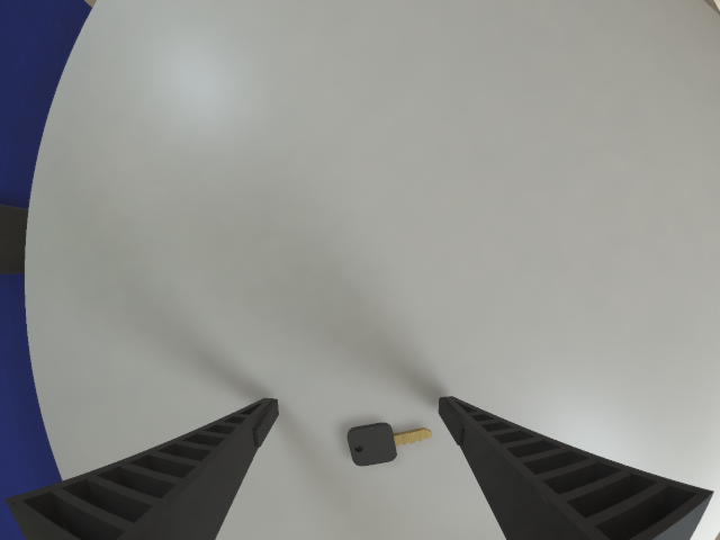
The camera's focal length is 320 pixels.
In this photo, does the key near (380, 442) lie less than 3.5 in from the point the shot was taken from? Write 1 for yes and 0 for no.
0
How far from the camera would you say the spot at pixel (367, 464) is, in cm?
13.8 cm.
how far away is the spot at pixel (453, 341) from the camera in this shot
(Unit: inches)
5.6 in.
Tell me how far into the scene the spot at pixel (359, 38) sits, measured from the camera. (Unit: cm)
14.1 cm.
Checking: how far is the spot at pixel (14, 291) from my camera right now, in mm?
262 mm.
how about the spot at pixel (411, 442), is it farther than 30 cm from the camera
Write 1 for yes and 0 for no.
0
